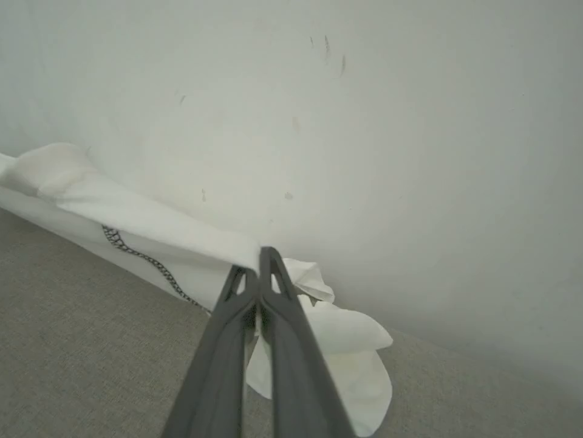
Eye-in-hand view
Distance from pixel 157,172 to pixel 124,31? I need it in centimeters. 17.7 centimeters
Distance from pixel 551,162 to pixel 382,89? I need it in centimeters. 15.6 centimeters
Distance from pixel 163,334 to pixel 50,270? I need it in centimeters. 13.7 centimeters
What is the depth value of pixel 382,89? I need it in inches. Looks like 10.9 inches.
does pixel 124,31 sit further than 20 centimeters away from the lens Yes
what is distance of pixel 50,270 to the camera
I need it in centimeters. About 26.5 centimeters.
